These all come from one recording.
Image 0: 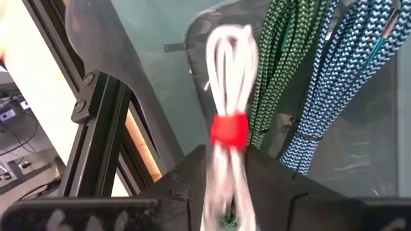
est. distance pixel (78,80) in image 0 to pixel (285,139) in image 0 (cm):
18.6
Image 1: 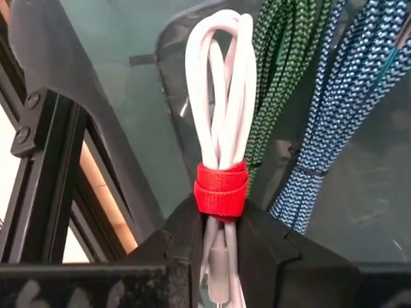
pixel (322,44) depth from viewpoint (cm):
13.0
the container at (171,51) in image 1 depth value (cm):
15.3
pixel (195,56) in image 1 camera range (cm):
8.8
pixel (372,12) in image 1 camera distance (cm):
11.5
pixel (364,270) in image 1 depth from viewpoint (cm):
3.7
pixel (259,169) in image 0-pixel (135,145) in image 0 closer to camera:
pixel (259,169) in image 0
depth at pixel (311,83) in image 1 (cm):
14.5
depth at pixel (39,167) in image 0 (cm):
156.6
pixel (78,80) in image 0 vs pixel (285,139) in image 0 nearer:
pixel (285,139) in image 0
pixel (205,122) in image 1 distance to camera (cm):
9.1
